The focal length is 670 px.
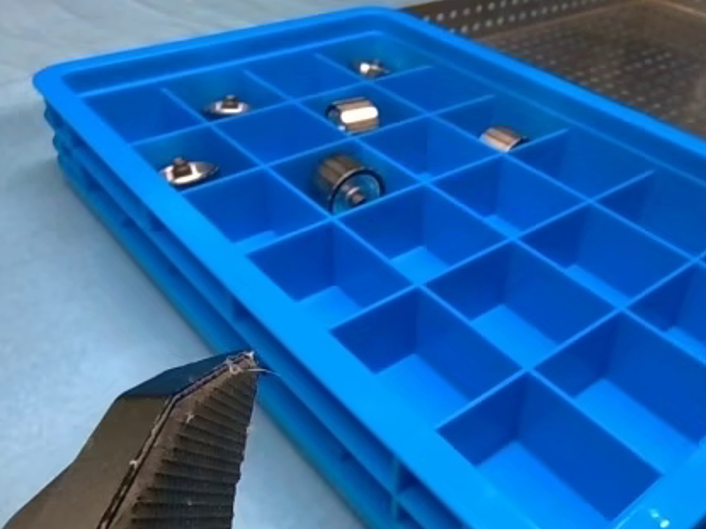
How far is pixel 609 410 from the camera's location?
23.2 centimetres

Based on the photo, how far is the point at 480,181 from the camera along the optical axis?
0.316m

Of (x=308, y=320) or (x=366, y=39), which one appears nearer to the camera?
(x=308, y=320)

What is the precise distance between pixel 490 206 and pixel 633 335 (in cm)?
11.6

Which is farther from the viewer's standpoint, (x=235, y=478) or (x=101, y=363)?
(x=101, y=363)

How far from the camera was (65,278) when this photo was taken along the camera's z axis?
0.307 m

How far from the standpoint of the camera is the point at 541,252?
0.912ft

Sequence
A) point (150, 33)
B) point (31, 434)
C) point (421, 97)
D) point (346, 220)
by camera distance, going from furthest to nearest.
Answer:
point (150, 33)
point (421, 97)
point (346, 220)
point (31, 434)

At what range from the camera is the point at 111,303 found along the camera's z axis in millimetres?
292

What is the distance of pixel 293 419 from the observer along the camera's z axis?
0.715 feet

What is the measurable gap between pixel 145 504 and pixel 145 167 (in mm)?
233

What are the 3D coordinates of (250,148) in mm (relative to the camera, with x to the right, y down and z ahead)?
(-50, -58, 352)

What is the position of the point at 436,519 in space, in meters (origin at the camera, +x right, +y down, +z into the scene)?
(0.020, 0.063, 0.159)

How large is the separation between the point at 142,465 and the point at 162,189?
0.211 meters

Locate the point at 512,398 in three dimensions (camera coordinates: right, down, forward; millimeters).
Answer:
(51, 43, 208)

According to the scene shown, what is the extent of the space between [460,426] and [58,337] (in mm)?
170

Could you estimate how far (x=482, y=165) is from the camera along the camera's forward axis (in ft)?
1.026

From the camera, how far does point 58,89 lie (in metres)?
0.345

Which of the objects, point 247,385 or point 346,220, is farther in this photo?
point 346,220

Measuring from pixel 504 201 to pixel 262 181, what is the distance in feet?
0.373

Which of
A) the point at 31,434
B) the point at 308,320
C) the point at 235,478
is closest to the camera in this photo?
the point at 235,478

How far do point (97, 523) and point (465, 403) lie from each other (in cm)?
18.9

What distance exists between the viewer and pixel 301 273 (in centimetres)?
27.7
